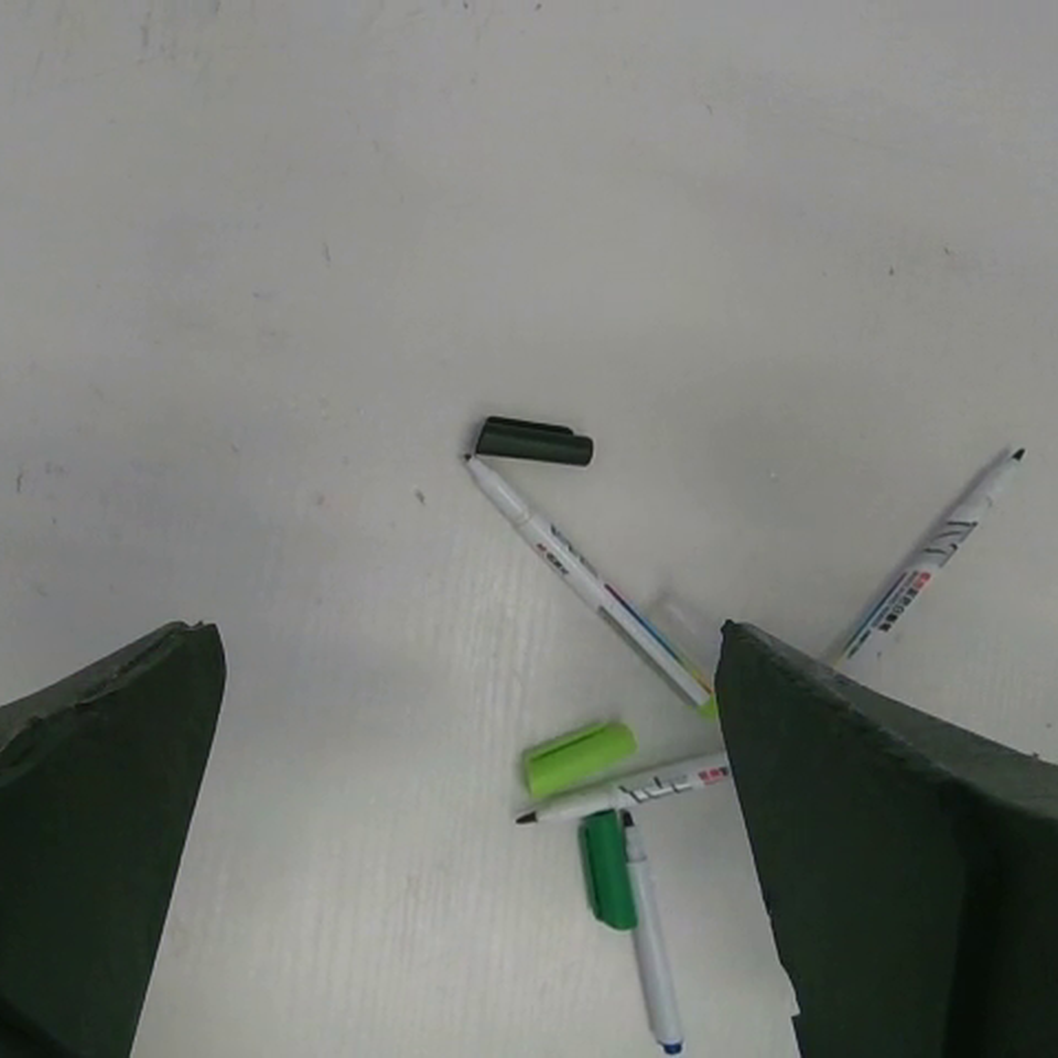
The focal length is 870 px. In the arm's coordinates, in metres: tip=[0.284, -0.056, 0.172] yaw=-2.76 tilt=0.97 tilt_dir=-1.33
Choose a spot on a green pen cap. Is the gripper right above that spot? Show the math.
Green pen cap: pixel (563, 761)
Going straight down, the gripper lands at: (379, 621)
Offset right in the picture: about 0.064 m
Offset up in the picture: about -0.048 m
Picture right, in the arm's axes = (cos(yaw), sin(yaw)) = (cos(-2.76), sin(-2.76)) = (-0.928, -0.372)
Picture up, in the arm's axes = (-sin(yaw), cos(yaw)) = (0.372, -0.928)
Move = offset right * picture right + offset up * picture up = 0.064 * (-0.928, -0.372) + (-0.048) * (0.372, -0.928) = (-0.077, 0.021) m
Goal = tip + move = (0.284, -0.056) + (-0.077, 0.021) = (0.207, -0.035) m
Distance to move = sqrt((-0.077)^2 + 0.021^2) = 0.080 m
Lined up (within 0.02 m)? 0.080 >= 0.02, so no
